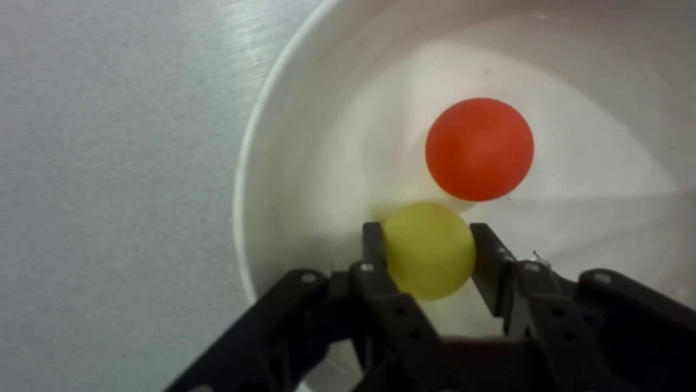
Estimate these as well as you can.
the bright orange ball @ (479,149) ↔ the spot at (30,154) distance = 224 mm.
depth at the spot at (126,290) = 223 mm.
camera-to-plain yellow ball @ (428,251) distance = 151 mm.
